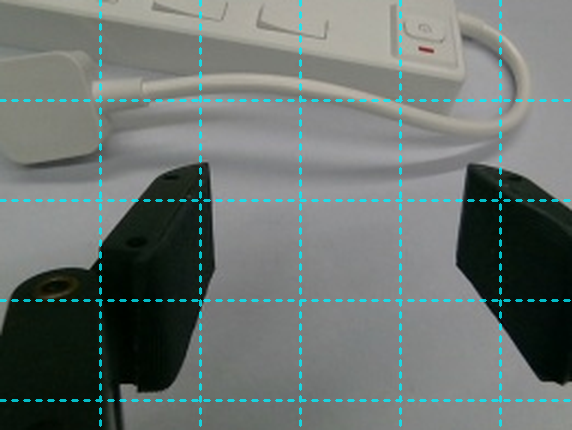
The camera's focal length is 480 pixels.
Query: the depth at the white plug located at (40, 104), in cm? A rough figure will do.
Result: 16
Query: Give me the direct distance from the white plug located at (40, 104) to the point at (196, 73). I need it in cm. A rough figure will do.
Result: 7
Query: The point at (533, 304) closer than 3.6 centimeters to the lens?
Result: No.
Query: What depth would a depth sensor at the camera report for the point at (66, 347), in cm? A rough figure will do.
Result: 6
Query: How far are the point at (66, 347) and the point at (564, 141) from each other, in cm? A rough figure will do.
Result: 23
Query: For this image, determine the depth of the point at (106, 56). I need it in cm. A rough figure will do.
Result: 21
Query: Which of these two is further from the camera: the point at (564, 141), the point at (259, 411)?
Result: point at (564, 141)
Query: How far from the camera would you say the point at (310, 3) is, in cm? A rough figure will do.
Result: 21
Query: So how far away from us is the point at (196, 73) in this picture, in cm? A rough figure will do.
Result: 21
